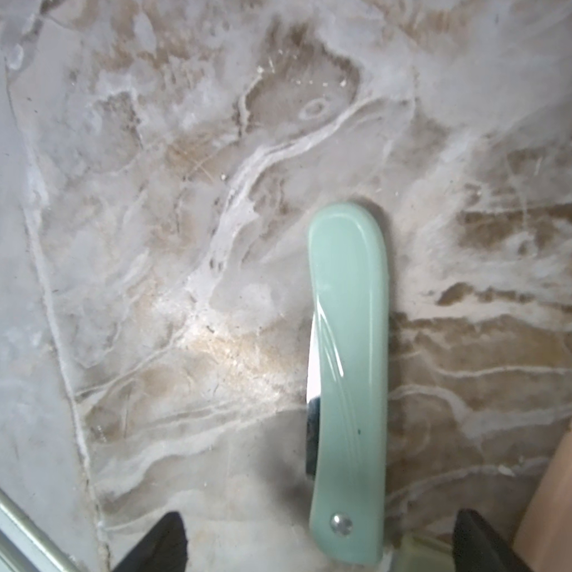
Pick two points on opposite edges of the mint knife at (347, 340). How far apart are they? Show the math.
Actual size ≈ 9.7 cm
Edges: (345, 562), (349, 202)
Size in the image = sqrt((349 - 345)^2 + (562 - 202)^2) = 360 px
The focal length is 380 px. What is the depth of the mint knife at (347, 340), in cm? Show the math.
Depth = focal length * actual size / size in the image = 380 * 9.7 / 360 = 10.2 cm
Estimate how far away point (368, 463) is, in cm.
10.6
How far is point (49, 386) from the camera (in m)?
0.14
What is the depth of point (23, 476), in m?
0.15
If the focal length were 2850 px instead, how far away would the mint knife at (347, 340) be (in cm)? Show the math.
Depth = focal length * actual size / size in the image = 2850 * 9.7 / 360 = 76.8 cm
